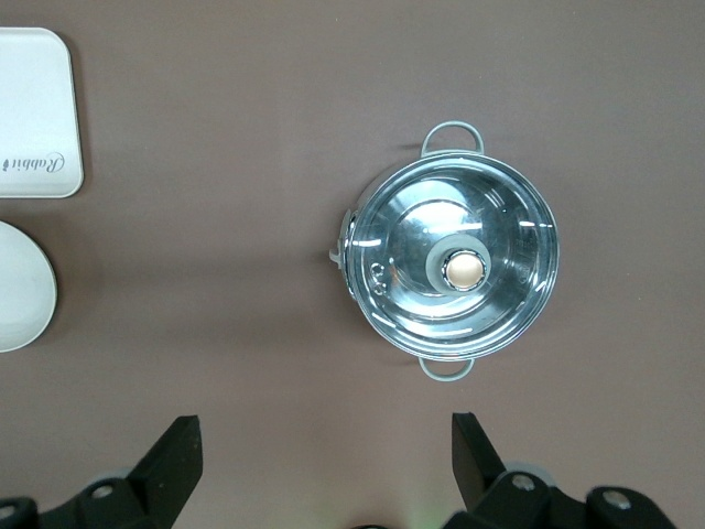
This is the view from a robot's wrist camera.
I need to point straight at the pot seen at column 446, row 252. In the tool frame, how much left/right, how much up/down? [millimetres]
In gripper coordinates, pointing the fingers straight at the pot seen at column 446, row 252 calls for a shift of 109 mm to the right and 41 mm up.

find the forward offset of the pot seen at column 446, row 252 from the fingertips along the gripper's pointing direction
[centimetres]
Around 29 cm to go.

